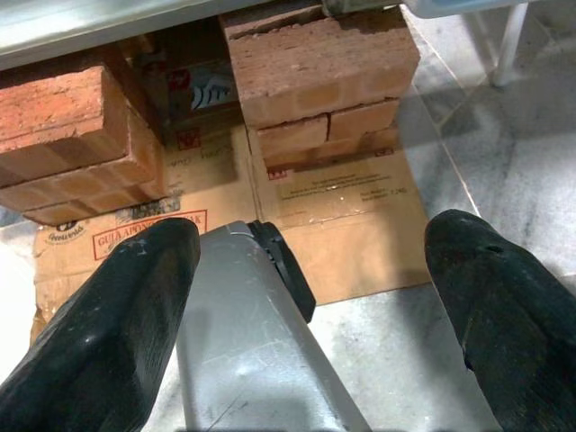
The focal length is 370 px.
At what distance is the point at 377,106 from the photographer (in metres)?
0.463

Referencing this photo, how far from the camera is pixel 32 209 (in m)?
0.531

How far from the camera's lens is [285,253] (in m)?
0.226

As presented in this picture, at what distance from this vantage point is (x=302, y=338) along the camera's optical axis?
137 millimetres

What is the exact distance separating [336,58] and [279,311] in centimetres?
34.0

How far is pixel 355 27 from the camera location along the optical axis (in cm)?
41.8

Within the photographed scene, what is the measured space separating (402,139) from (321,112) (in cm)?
20.5

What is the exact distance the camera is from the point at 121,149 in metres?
0.452

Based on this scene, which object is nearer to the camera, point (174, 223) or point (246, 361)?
point (174, 223)

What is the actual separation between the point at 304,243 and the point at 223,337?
1.341 feet

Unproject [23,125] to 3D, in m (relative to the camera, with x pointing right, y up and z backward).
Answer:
(-0.301, 0.104, -0.416)

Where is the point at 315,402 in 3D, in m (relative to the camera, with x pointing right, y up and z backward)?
(0.008, -0.059, -0.116)

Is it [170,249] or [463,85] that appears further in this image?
[463,85]

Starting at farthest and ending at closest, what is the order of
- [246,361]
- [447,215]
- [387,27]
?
[387,27] > [246,361] > [447,215]

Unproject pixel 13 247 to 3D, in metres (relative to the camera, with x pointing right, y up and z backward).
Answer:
(-0.454, -0.050, -0.604)

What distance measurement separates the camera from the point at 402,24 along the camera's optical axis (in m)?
0.413

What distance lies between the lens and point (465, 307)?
8.0 centimetres

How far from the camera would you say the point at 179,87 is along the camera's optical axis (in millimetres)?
660

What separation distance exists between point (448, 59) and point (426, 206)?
11.44 inches

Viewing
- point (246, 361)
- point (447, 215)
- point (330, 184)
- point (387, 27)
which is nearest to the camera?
point (447, 215)

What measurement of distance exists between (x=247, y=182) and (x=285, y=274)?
0.392 meters

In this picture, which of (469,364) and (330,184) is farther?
(330,184)

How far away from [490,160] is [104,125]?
1.808ft
